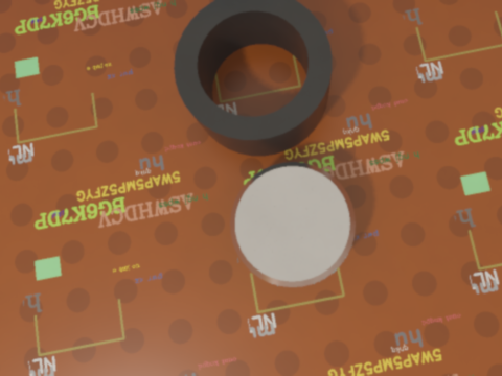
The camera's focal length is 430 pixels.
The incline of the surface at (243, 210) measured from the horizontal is 2°.
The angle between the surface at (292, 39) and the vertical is 0°.
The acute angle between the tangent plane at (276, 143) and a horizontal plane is 90°.
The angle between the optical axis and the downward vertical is 11°.
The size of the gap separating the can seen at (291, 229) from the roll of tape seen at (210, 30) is 1.4 cm.
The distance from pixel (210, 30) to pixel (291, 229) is 14.7 cm.
